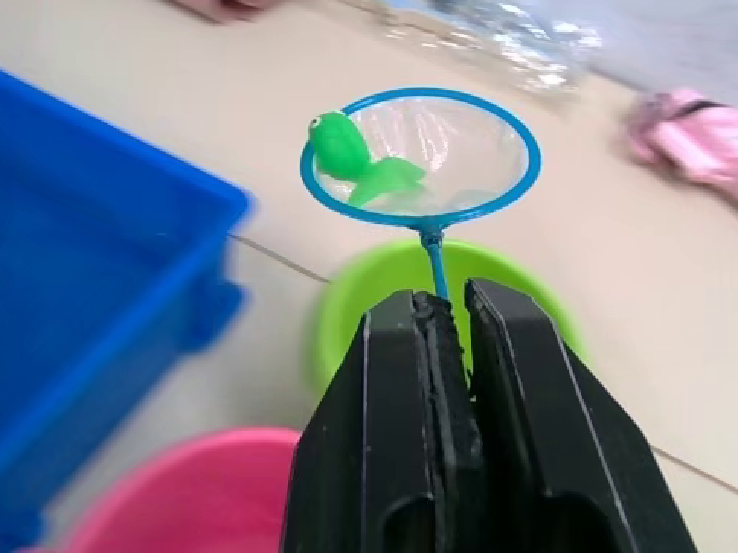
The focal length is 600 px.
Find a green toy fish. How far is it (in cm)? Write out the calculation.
Pixel: (337, 139)
Edge pixels: (308, 131), (393, 191)
Apparent size = sqrt((393 - 308)^2 + (191 - 131)^2) = 104 px
Physical size: about 3.3 cm
Distance from the camera = focal length * physical size / apparent size = 600 * 3.3 / 104 = 19.0 cm
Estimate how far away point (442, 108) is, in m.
0.196
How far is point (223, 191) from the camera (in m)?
0.271
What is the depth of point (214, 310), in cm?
28.8
